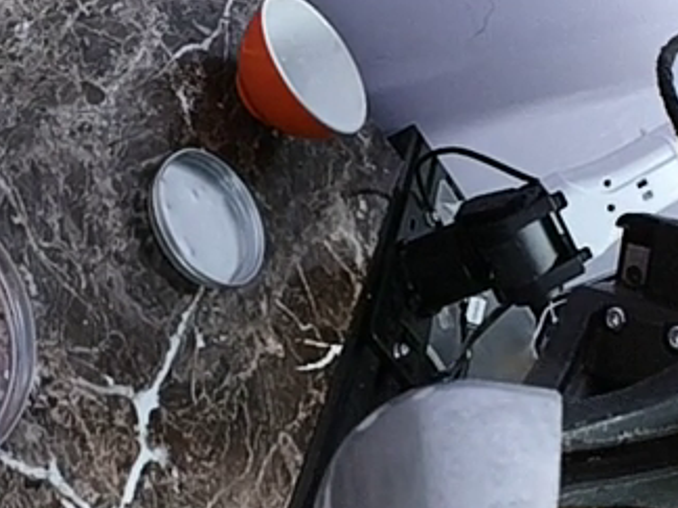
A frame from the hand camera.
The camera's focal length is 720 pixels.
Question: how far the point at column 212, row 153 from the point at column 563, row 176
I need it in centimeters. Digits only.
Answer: 25.5

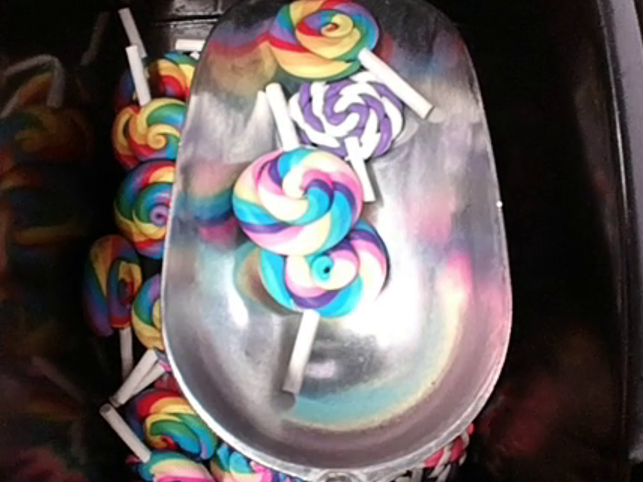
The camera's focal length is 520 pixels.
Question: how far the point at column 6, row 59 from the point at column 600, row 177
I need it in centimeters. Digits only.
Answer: 11.0

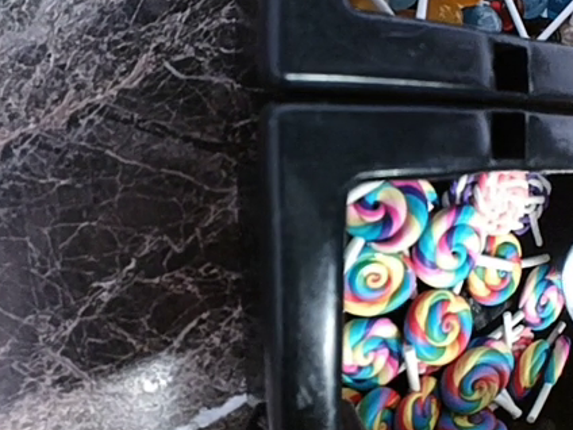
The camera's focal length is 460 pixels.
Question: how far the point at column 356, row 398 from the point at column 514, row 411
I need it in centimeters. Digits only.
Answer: 6.5

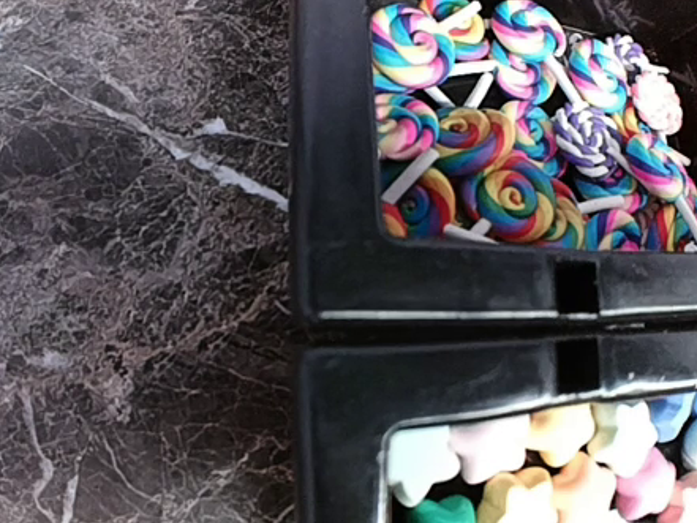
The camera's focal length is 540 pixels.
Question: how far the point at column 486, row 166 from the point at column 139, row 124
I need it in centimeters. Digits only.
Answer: 12.0

